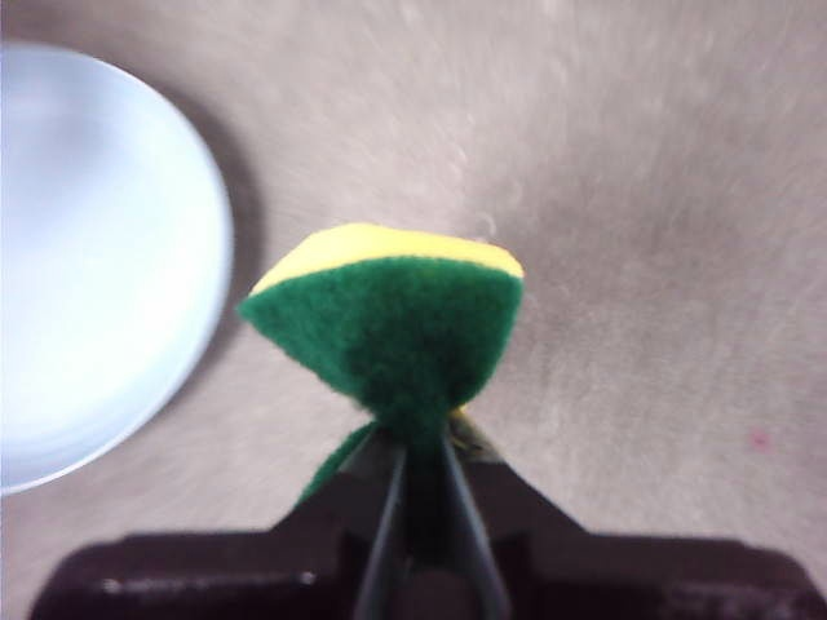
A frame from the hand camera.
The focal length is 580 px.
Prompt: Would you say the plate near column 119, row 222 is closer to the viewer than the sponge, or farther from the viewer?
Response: Farther.

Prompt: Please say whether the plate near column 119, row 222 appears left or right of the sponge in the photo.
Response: Left.

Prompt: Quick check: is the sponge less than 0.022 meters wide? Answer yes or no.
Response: No.

